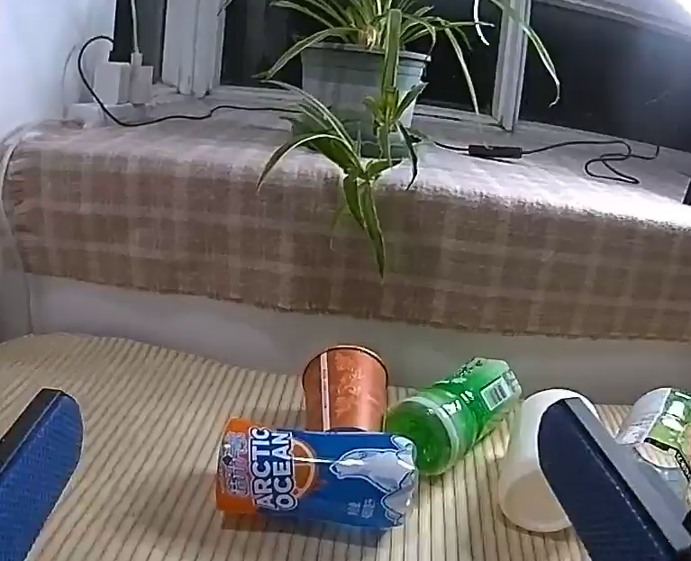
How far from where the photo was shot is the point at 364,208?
0.417 m

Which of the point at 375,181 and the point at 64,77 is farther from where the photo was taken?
the point at 64,77

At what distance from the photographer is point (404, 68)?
1.853 ft

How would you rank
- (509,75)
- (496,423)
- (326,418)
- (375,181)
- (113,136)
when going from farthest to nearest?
(509,75), (113,136), (375,181), (496,423), (326,418)

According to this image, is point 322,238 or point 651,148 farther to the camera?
point 651,148

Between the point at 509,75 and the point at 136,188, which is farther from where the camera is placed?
the point at 509,75

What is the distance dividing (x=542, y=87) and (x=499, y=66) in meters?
0.120

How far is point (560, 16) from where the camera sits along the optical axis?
1119mm

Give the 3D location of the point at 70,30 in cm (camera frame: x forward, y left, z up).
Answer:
(58.5, 34.3, 31.3)

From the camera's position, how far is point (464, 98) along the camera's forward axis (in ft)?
3.951

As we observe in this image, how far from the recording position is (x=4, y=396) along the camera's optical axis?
0.412 m

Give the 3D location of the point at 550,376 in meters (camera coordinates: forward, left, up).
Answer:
(0.548, -0.214, -0.102)

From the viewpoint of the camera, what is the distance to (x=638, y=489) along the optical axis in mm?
76

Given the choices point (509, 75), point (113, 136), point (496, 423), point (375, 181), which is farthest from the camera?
point (509, 75)

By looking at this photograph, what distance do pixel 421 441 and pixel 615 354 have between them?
10.75 inches

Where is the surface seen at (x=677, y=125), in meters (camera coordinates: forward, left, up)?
(1.216, -0.871, 0.383)

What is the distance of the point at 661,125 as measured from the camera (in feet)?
3.993

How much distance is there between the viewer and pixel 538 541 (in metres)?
0.351

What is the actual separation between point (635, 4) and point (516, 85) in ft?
1.277

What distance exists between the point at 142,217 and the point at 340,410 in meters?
0.260

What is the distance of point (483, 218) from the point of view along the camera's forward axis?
19.10 inches

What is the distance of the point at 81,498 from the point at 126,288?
243mm

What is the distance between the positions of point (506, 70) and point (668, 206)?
2.360 feet
